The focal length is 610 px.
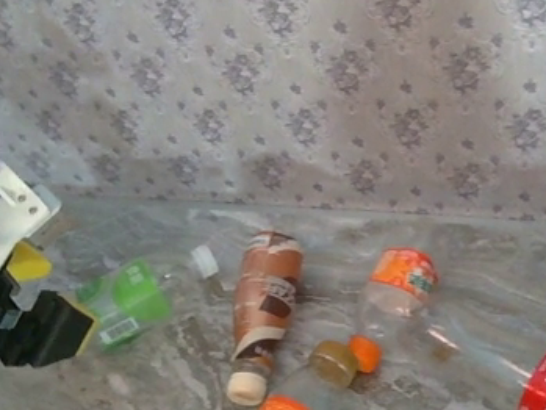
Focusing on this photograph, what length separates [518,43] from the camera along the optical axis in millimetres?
530

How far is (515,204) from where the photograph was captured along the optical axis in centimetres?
63.8

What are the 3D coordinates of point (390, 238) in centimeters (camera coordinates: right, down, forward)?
(12.6, 3.6, 64.7)

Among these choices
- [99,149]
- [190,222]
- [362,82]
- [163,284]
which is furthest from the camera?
[99,149]

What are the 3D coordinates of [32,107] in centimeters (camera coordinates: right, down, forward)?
(-30.2, -12.2, 80.0)

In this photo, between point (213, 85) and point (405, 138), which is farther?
point (213, 85)

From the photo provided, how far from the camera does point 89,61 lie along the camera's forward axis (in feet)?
2.357

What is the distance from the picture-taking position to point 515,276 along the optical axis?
566 millimetres

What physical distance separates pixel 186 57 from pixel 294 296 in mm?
282

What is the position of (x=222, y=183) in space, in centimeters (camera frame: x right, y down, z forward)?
(-6.1, -2.5, 77.2)

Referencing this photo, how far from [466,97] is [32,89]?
521mm

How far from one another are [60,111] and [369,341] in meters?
0.499

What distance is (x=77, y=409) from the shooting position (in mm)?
567

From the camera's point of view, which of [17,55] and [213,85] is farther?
[17,55]

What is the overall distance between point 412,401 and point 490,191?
0.852 feet

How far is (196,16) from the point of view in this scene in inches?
24.84

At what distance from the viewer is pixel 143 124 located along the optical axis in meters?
0.753

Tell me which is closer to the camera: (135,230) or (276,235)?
(276,235)

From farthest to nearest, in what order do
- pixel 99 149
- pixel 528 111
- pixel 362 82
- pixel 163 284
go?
1. pixel 99 149
2. pixel 163 284
3. pixel 362 82
4. pixel 528 111

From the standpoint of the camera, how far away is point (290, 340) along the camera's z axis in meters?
0.571

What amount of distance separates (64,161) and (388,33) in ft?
1.593

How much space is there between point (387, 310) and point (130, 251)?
34.1 centimetres

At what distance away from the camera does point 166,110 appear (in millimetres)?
725
